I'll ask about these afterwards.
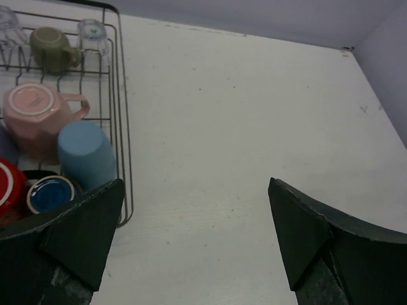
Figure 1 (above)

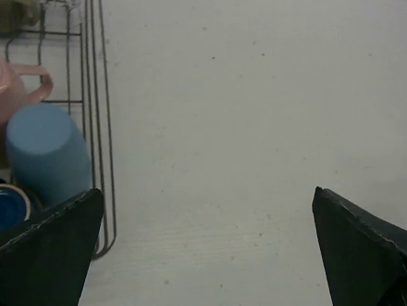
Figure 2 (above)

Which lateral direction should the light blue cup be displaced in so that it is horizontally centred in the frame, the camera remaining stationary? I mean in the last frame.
right
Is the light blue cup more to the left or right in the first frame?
left
